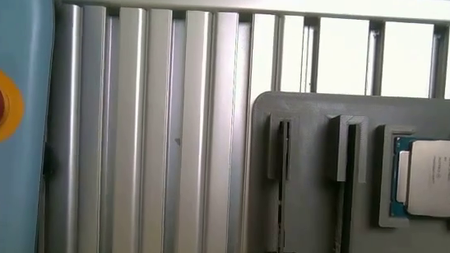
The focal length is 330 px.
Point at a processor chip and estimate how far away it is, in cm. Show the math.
Pixel: (443, 166)
Opposite edges: (440, 216), (444, 140)
Size in pixels = √((444 - 440)² + (216 - 140)²) = 76 px
True size ≈ 4.2 cm
Distance = focal length × true size / size in pixels = 330 × 4.2 / 76 = 18.2 cm
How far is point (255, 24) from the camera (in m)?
0.195
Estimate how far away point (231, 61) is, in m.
0.197
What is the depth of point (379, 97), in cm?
19.0
